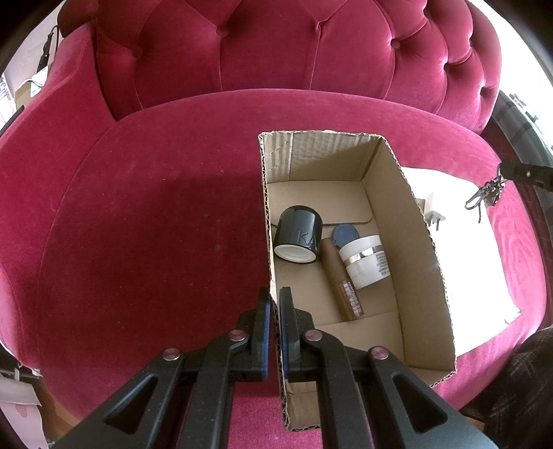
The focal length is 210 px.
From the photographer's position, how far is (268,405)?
0.420 ft

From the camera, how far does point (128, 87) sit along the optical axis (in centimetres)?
28.2

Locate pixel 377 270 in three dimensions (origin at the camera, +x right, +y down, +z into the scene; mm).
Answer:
(79, 25, 149)

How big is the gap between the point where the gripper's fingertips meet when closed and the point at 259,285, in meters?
0.05

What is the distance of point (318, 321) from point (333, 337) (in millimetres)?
89

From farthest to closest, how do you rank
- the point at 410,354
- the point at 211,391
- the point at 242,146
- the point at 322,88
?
1. the point at 322,88
2. the point at 242,146
3. the point at 410,354
4. the point at 211,391

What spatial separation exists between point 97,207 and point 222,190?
18.1 centimetres

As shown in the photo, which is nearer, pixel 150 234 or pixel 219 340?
pixel 219 340

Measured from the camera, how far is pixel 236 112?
29.0cm

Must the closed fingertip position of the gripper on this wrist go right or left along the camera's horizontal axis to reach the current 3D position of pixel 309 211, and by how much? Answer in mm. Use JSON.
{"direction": "right", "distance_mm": 28}

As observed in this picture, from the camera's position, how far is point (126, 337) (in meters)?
0.14

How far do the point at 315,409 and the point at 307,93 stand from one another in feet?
1.49

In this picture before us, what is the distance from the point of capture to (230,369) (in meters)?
0.06

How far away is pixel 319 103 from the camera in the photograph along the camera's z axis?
310 mm

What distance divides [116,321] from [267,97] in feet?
1.28

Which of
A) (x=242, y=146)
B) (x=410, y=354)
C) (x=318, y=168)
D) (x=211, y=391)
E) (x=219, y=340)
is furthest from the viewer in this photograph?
(x=242, y=146)

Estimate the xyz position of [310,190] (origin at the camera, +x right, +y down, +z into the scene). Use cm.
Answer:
(3.7, -5.0, 21.6)

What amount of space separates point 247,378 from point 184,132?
31.8cm

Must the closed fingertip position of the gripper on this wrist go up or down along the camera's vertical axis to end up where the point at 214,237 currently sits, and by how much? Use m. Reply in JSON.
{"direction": "up", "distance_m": 0.035}

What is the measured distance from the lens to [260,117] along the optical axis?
11.14 inches

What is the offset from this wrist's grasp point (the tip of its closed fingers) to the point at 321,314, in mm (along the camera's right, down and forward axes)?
(38, 28, 32)

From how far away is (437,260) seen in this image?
0.12 metres

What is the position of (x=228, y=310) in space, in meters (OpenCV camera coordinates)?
(-0.039, 0.059, 0.163)

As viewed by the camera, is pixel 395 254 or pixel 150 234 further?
pixel 150 234

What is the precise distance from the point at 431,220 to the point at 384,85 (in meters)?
0.35

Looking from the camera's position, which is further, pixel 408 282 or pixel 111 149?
pixel 111 149

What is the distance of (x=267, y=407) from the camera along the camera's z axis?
0.13 meters
